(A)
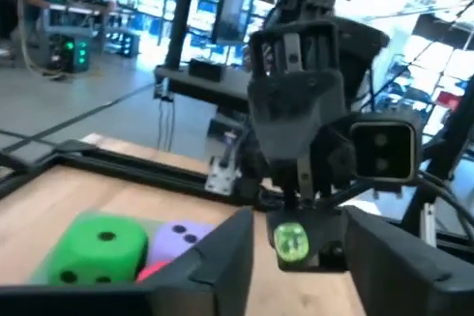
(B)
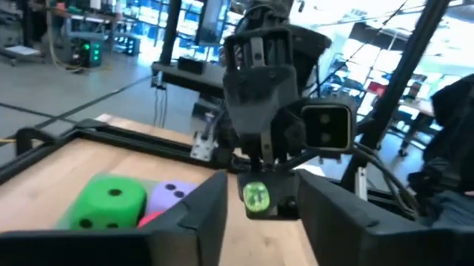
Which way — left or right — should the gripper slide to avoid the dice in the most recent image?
Right.

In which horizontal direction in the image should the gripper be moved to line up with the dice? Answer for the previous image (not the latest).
Left.

